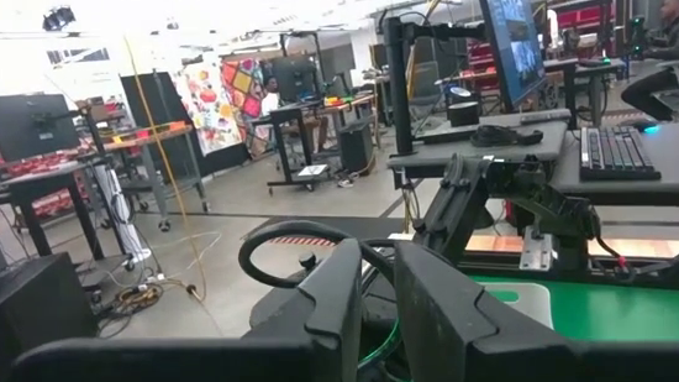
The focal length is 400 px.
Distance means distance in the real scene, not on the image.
Query: distance the spot at x=40, y=178 and the spot at x=357, y=22
No need to be exact.
Result: About 4.2 m.
Query: Which of these two is further from the camera: the spot at x=357, y=22, the spot at x=478, y=188?
Result: The spot at x=357, y=22.
Query: Are the camera and the spot at x=99, y=197 more than 2 m apart?
Result: Yes.
Query: Give an estimate of the distance between the spot at x=99, y=197 and the spot at x=479, y=114. No need to be exact.
Result: About 3.4 m.
Query: How far does the camera sit from the spot at x=479, y=114? No need to be exact.
Result: About 1.4 m.
Query: How far off is the spot at x=40, y=178 from whoever took this picture? No need to be exact.
Result: About 2.9 m.
Query: Can you tell how far the spot at x=67, y=315 is from the camera? No need to be exact.
Result: About 2.3 m.
